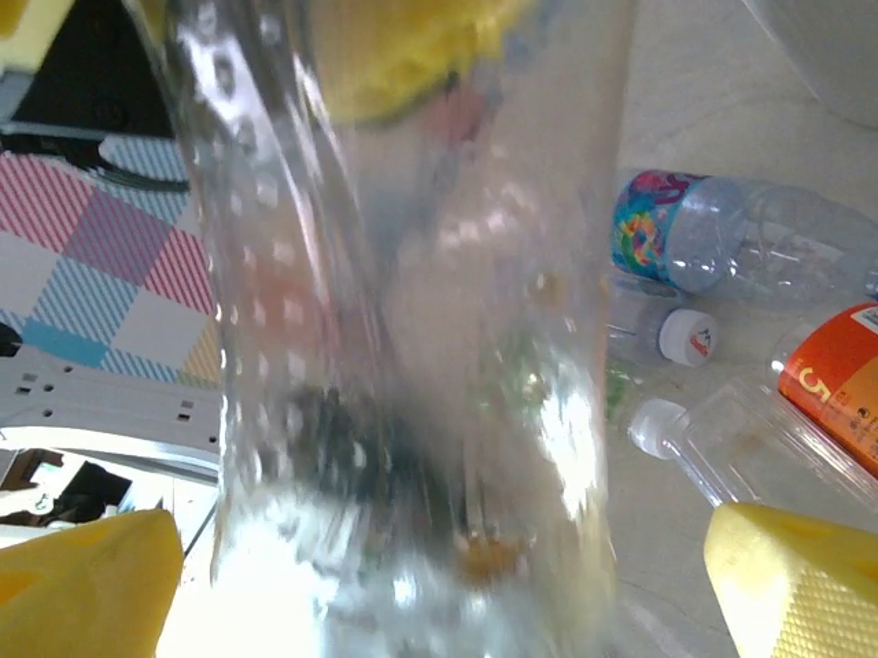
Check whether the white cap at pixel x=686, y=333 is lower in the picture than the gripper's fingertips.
no
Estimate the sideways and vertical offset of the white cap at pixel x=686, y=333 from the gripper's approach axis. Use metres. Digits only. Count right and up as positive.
(0.143, -0.065)
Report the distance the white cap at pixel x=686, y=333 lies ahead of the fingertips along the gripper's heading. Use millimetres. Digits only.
209
